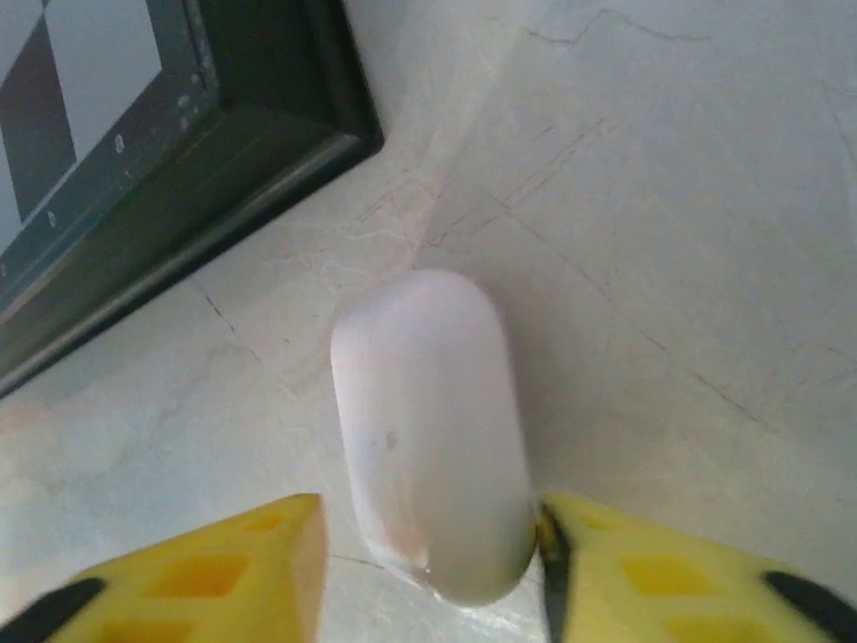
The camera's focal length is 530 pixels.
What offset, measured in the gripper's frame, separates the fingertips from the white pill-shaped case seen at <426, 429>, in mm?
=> left: 1 mm, up: 17 mm and forward: 4 mm
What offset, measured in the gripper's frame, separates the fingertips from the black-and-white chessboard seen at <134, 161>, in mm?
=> left: 61 mm, up: 55 mm and forward: 44 mm
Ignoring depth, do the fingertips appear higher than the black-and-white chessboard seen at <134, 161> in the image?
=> no
